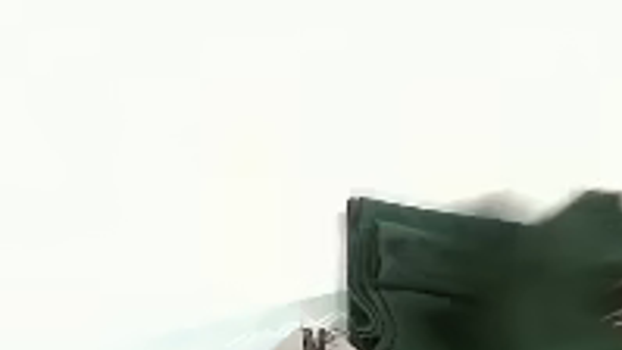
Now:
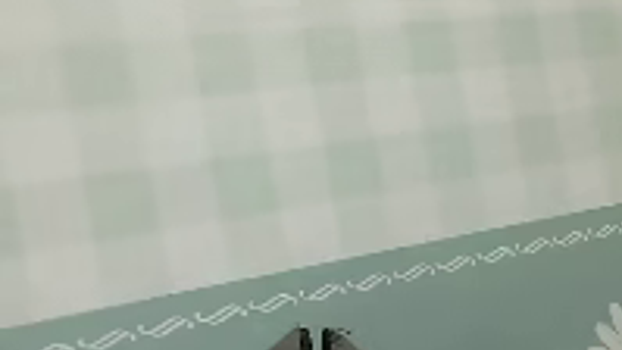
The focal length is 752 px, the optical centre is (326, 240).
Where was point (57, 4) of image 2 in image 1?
out of view
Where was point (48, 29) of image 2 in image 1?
out of view
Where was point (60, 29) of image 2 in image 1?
out of view
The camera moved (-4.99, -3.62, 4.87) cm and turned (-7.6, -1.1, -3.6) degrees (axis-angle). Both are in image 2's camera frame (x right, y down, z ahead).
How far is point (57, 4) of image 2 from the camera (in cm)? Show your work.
In image 1: out of view, so can't triangulate
Depth ≈ 43.9 cm
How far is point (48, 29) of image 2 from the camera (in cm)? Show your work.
In image 1: out of view, so can't triangulate
Depth ≈ 43.6 cm
